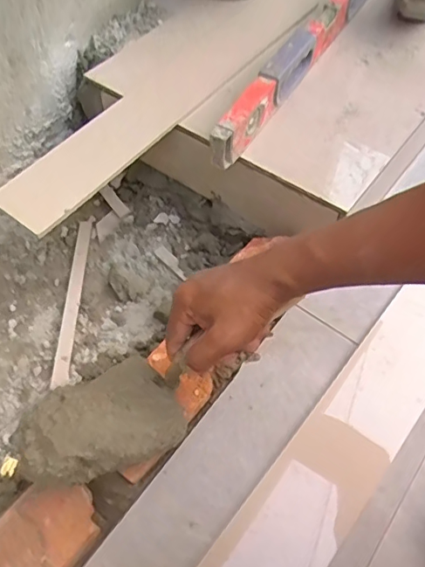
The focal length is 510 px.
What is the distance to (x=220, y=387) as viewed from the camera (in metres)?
0.583

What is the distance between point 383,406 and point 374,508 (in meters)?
0.251

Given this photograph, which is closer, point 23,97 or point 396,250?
point 396,250

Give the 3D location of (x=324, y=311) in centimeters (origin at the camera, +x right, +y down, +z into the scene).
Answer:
(13.3, 3.3, 62.2)

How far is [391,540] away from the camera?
491 mm

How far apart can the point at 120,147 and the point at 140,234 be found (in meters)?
0.142

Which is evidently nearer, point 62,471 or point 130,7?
point 62,471

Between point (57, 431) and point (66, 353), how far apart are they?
23.0cm

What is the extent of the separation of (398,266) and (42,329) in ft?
1.596

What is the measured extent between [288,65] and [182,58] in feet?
0.595

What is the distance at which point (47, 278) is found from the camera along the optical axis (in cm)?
72.7

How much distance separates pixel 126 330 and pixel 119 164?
0.707 feet

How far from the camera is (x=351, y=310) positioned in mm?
624

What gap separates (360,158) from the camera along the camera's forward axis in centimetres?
62.4

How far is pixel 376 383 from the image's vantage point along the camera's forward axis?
2.328 feet

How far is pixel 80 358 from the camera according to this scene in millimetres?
650

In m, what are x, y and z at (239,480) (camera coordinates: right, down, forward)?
(0.026, 0.194, 0.517)

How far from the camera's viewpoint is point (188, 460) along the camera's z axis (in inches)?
20.59

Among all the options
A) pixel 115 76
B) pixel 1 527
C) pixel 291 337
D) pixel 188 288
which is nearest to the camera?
pixel 188 288

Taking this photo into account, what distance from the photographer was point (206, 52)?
751 millimetres

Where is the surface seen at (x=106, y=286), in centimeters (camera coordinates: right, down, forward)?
(-14.9, 0.5, 71.8)

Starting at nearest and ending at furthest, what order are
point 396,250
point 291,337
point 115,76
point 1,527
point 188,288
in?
point 396,250 < point 188,288 < point 1,527 < point 291,337 < point 115,76

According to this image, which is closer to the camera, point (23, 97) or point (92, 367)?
point (92, 367)
